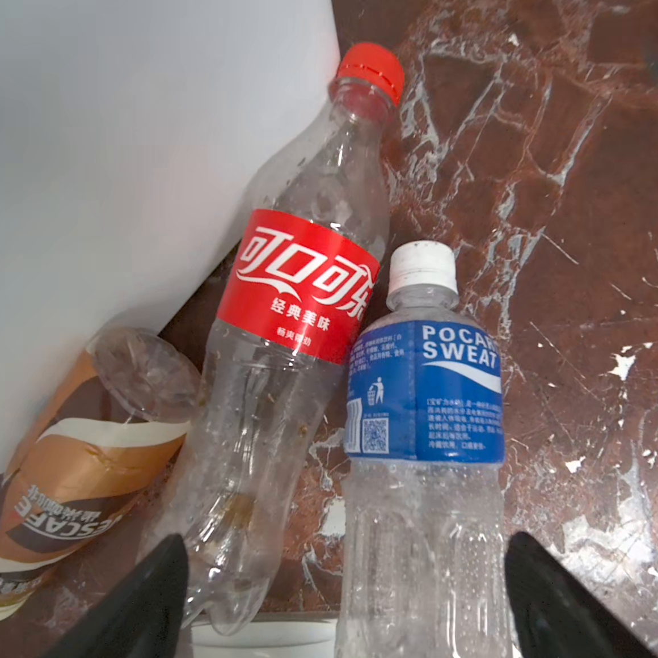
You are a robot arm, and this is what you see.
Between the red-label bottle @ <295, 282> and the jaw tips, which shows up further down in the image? The jaw tips.
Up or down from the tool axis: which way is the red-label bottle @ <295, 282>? Up.
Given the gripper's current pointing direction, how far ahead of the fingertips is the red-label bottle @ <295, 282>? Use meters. Around 0.078 m.
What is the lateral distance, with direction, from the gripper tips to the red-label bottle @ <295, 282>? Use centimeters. Left: 1.8 cm.
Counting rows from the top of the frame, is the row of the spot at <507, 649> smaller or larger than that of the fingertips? Larger.
